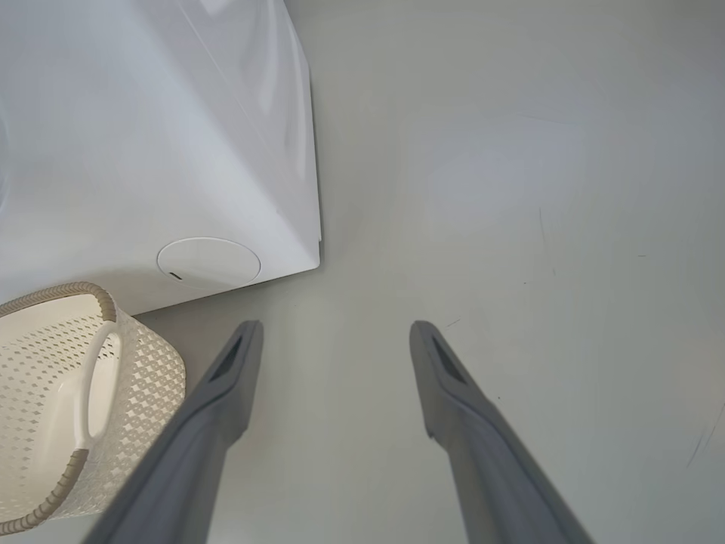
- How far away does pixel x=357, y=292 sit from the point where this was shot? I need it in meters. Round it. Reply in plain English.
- Depth: 0.42 meters.
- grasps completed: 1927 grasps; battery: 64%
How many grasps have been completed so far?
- So far, 1927 grasps have been completed.
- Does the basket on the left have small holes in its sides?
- Yes, it does.
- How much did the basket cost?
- I can't tell the basket's price from a photo.
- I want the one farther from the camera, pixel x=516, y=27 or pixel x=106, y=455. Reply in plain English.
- Pixel x=516, y=27 is the farther one.
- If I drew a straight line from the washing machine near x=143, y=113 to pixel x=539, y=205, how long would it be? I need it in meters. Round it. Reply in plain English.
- Somewhere around 0.37 meters.
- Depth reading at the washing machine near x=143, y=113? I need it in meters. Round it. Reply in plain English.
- Looks like 0.22 meters.
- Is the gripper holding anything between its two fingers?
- No, there is nothing between the fingers.
